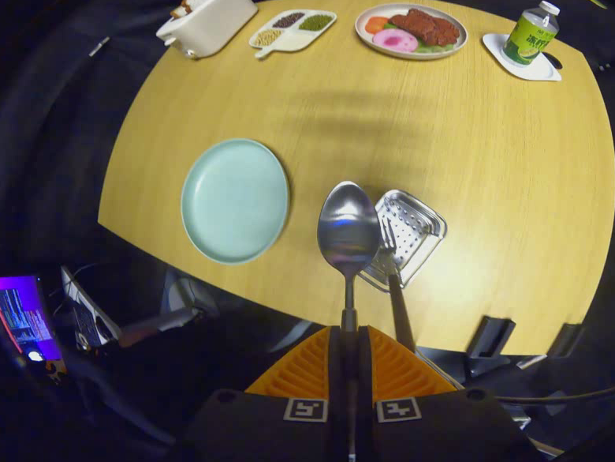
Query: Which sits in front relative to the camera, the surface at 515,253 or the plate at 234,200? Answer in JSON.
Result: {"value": "surface at 515,253"}
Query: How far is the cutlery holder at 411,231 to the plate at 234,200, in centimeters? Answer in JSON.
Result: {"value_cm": 27.7}
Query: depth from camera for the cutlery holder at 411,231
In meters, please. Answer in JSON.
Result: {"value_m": 0.317}
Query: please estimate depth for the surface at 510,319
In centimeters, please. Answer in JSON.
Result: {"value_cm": 26.7}
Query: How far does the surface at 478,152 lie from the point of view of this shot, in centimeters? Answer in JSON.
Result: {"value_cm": 28.1}
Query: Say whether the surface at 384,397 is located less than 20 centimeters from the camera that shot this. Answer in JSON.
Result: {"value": true}
